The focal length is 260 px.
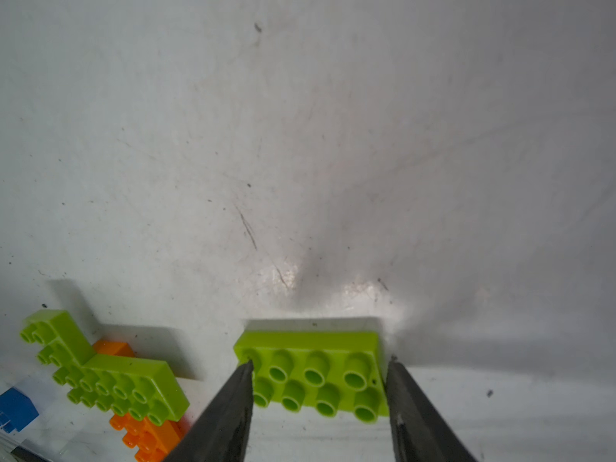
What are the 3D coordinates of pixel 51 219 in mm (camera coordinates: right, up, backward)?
(-135, 6, -145)

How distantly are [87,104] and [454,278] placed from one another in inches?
5.79

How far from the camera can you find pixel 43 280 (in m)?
0.18

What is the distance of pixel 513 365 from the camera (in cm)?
8.3

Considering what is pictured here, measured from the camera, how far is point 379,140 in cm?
7.3

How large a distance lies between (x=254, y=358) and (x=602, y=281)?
0.385ft

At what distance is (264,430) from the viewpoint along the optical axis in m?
0.15

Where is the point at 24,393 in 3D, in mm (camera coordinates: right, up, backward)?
(-300, -161, -292)

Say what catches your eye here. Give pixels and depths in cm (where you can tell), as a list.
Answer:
- blue brick [12, 408]
- desk [360, 160]: 7.7 cm
- loose lime-green brick [320, 343]: 10.0 cm

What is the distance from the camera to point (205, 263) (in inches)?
4.60

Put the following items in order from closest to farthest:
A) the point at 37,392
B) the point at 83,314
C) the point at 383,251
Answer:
the point at 383,251, the point at 83,314, the point at 37,392

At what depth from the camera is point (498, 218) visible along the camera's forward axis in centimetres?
6.9

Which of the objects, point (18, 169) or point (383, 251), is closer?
point (383, 251)

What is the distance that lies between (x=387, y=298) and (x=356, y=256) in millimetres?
18

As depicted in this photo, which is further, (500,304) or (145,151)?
(145,151)

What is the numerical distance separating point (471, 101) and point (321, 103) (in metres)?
0.04

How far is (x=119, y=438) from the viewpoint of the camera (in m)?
0.24

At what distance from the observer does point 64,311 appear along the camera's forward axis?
16.0 centimetres
